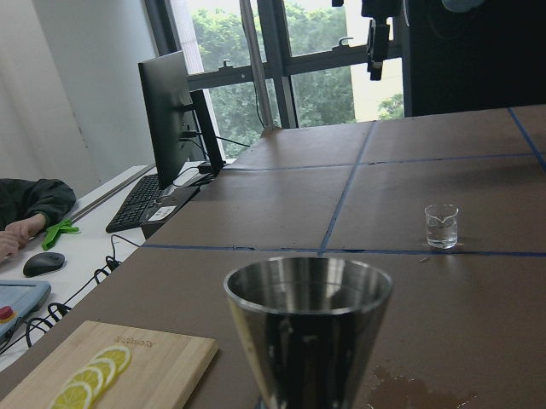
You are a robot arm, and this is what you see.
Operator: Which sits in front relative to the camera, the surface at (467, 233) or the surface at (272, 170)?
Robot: the surface at (467, 233)
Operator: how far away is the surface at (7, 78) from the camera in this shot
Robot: around 2224 mm
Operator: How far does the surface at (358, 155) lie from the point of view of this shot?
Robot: around 1086 mm
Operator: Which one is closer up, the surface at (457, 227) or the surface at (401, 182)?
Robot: the surface at (457, 227)
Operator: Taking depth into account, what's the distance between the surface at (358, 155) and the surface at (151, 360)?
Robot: around 773 mm
